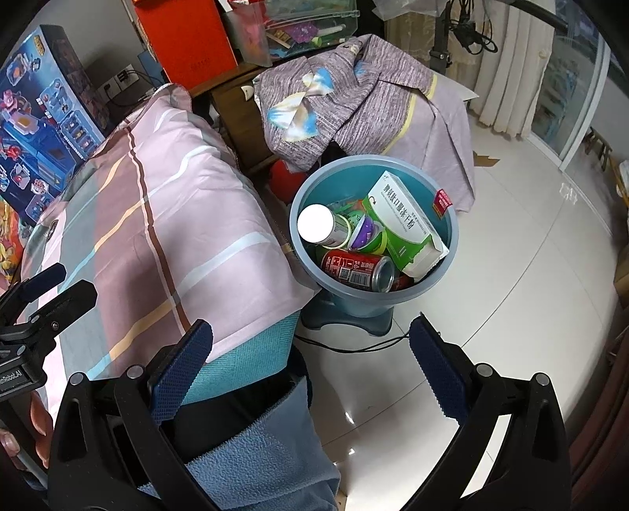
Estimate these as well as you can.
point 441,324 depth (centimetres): 61.5
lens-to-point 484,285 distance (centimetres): 63.7
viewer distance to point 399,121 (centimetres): 36.8
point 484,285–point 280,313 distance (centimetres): 73.3
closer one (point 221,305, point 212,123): point 221,305
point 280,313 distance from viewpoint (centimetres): 20.5
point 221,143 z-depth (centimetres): 37.0
